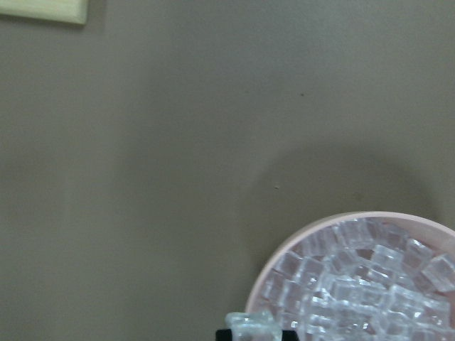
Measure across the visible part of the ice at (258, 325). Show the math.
Actual size ≈ 2.9 cm
Edges: (227, 325), (279, 325)
Size in the image = 279 - 227 = 52 px
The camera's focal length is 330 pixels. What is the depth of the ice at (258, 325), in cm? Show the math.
Depth = focal length × actual size / size in the image = 330 × 2.9 / 52 = 18.4 cm
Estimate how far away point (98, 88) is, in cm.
34.4
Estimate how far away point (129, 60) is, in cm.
33.8
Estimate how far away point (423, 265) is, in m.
0.274
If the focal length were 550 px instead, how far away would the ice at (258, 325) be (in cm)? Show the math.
Depth = focal length × actual size / size in the image = 550 × 2.9 / 52 = 30.7 cm
